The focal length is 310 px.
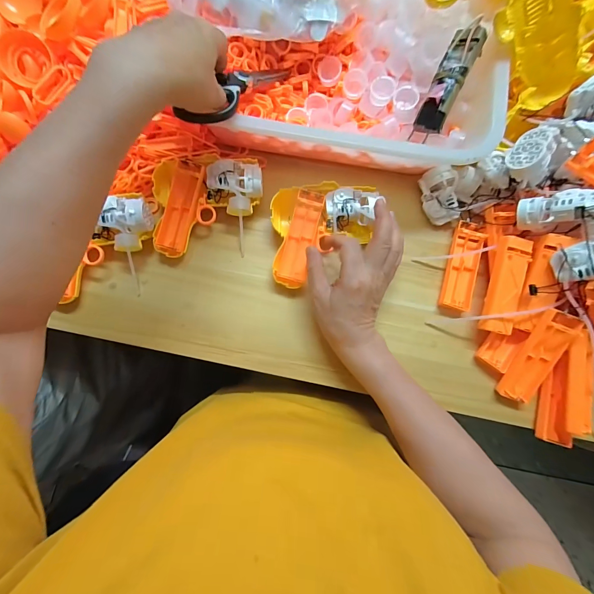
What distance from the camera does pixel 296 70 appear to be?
0.418 meters

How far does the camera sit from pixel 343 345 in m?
0.333

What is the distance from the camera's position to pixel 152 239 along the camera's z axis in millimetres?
376

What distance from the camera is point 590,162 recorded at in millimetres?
335

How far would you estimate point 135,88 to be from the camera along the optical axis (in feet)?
0.676

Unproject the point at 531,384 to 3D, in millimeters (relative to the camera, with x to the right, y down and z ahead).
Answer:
(265, 100, 366)

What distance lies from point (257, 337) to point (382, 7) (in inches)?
16.89

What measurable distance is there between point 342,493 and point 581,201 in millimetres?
362

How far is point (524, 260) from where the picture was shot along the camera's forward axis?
358 millimetres

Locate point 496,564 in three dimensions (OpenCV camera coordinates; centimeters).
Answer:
(15.2, 20.5, 24.7)

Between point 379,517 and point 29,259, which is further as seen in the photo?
point 379,517

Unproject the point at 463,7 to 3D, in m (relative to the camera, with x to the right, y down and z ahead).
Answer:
(0.198, -0.348, 0.378)

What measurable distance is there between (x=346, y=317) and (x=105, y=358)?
52.2 cm

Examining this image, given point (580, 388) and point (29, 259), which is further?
point (580, 388)

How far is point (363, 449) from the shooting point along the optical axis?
286 millimetres

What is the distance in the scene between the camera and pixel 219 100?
285mm

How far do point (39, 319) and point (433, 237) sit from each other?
1.401ft

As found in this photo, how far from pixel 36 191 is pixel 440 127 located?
0.394 m

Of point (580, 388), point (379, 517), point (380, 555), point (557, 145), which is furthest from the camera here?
point (557, 145)

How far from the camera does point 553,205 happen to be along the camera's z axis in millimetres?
338

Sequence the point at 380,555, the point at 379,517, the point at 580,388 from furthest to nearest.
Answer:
the point at 580,388, the point at 379,517, the point at 380,555

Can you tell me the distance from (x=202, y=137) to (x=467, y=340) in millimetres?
415
